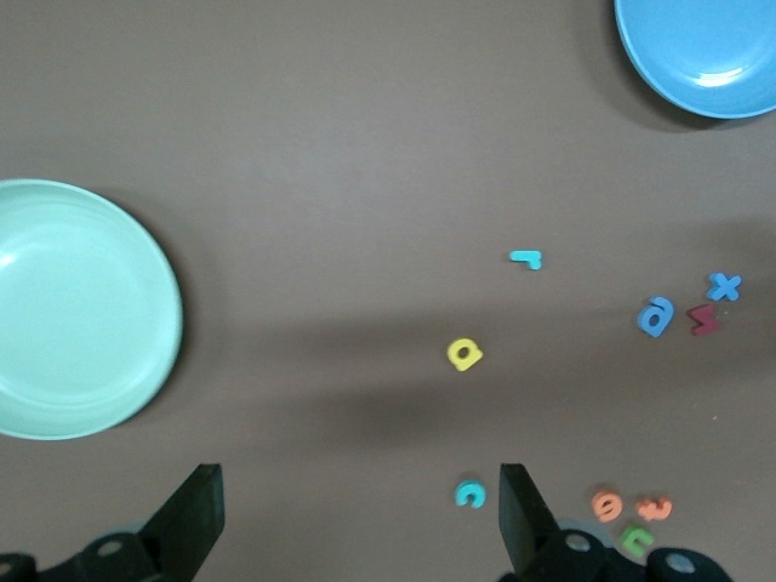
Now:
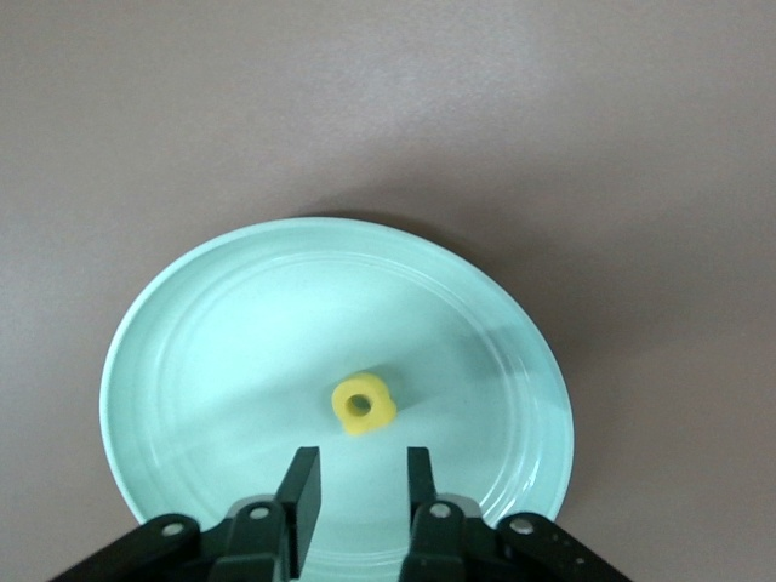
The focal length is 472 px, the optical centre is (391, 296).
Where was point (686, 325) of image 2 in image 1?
[261, 314]
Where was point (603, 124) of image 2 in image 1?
[241, 204]
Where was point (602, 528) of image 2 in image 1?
[195, 422]
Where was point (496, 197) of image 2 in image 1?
[184, 219]
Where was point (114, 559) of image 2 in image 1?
on the gripper
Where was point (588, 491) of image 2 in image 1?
[193, 396]
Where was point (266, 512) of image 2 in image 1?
on the gripper
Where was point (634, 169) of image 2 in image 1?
[251, 229]
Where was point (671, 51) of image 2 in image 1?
[276, 185]
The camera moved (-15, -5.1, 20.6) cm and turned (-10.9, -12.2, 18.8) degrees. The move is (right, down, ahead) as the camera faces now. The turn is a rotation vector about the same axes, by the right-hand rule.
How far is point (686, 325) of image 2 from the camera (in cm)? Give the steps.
Same point in image 1: (261, 314)
Lens distortion: small
Without the rotation = (261, 314) rotated by (10.9, 12.2, -18.8) degrees = (361, 250)
Parallax in x = 361 - 686 = -325 px
Pixels from centre = 361 - 391 = -30 px
Depth = (focal length * move right - pixels from centre * move ahead) / parallax = (472 * (-15) - (-30) * 20.6) / (-325) = (-7080 - (-618)) / (-325) = -6462 / (-325) = 19.9 cm
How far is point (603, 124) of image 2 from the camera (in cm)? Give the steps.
Same point in image 1: (241, 204)
Lens distortion: small
Without the rotation = (241, 204) rotated by (10.9, 12.2, -18.8) degrees = (305, 153)
Parallax in x = 305 - 603 = -298 px
Pixels from centre = 305 - 391 = -86 px
Depth = (focal length * move right - pixels from centre * move ahead) / parallax = (472 * (-15) - (-86) * 20.6) / (-298) = (-7080 - (-1771.6)) / (-298) = -5308.4 / (-298) = 17.8 cm
